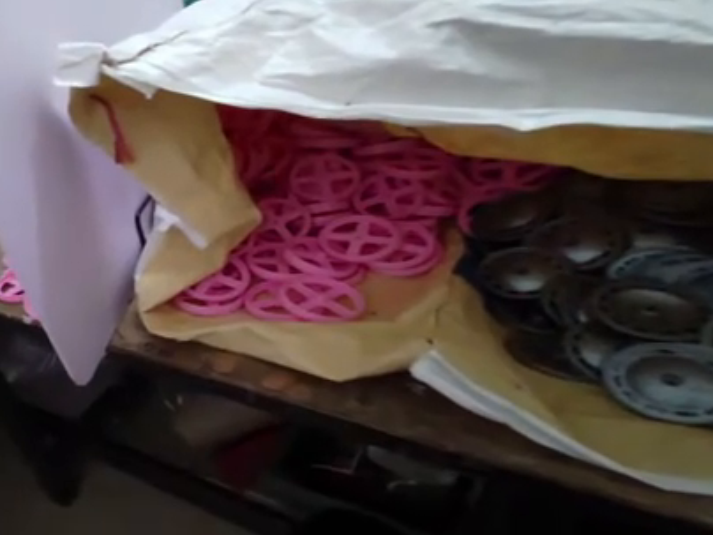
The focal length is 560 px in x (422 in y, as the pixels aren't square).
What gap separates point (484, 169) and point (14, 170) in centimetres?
49.4

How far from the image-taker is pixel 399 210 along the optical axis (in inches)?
24.38

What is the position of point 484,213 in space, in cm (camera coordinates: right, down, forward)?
(10.4, -6.7, 61.7)

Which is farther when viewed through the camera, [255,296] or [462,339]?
[255,296]

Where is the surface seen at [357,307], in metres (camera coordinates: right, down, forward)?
(-0.001, 0.043, 0.515)

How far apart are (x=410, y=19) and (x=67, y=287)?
0.978 ft

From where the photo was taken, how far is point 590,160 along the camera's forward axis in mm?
447

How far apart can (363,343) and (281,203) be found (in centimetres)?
22.3

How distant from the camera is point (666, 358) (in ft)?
1.517

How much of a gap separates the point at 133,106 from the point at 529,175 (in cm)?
40.6

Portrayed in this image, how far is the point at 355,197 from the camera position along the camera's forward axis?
625 mm

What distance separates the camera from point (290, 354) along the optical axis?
447 millimetres

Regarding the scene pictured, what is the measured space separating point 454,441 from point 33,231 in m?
0.305

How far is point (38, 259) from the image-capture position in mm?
322

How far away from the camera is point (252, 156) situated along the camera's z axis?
61.4 centimetres

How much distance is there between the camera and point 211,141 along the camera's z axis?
1.395 ft

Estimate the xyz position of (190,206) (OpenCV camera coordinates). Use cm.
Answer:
(-11.2, -5.8, 41.8)

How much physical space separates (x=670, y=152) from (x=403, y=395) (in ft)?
0.806

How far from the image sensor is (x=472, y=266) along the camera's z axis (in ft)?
1.834
